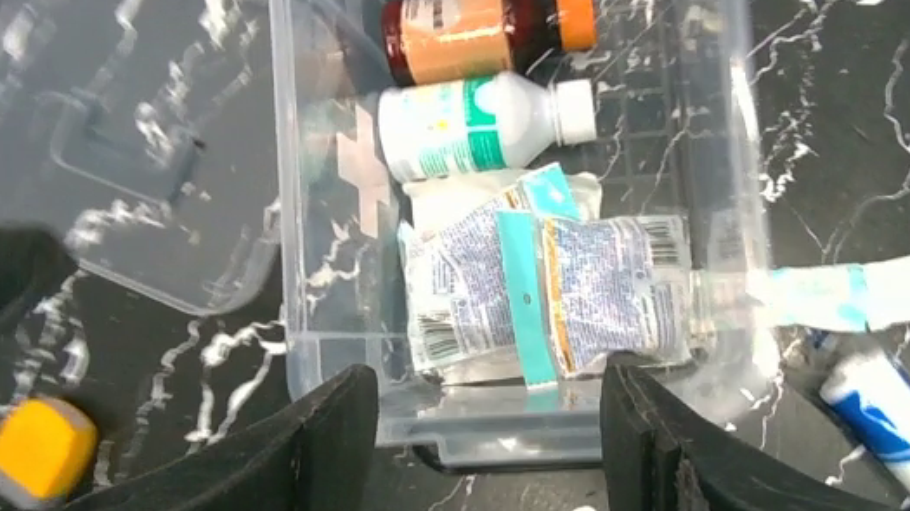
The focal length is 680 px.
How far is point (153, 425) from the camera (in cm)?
37.7
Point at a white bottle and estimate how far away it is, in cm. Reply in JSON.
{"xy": [486, 123], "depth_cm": 31.0}
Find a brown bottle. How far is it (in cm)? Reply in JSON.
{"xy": [491, 28], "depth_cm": 31.0}
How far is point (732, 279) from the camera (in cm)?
23.2
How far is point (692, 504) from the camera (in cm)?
7.6
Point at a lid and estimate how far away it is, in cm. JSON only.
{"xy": [120, 68], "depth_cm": 38.7}
